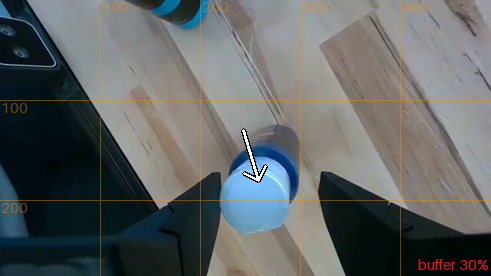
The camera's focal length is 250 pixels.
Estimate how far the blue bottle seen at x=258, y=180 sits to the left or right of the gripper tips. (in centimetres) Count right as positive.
-0.7
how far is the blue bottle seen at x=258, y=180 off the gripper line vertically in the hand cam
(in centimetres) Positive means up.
+0.9
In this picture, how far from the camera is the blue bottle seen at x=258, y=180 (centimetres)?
9.3
